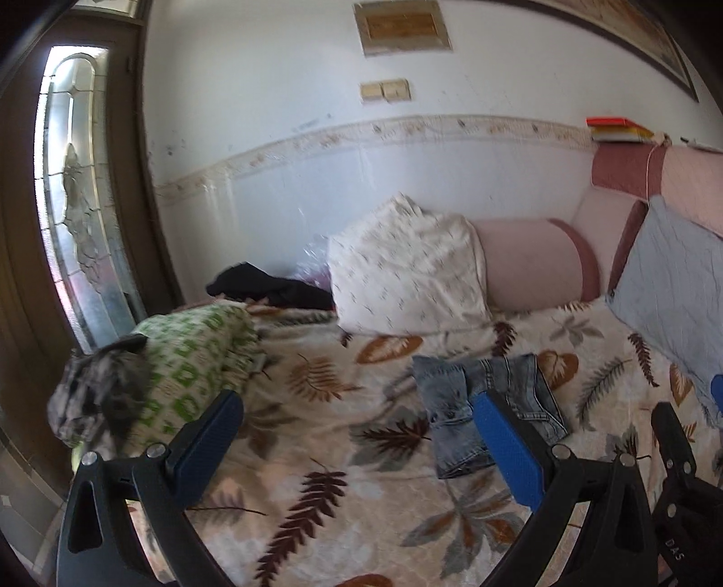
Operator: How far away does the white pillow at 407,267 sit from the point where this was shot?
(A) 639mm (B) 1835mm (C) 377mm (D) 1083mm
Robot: (A) 639mm
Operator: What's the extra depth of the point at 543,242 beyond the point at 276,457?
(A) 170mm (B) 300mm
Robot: (B) 300mm
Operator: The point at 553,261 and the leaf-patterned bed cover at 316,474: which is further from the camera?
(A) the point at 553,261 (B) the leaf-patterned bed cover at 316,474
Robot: (A) the point at 553,261
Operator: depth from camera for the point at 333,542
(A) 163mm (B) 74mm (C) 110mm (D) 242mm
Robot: (D) 242mm
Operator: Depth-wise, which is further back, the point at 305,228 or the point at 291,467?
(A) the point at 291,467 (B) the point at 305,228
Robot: (B) the point at 305,228
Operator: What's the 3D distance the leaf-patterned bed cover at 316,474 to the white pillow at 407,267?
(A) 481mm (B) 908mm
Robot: (A) 481mm
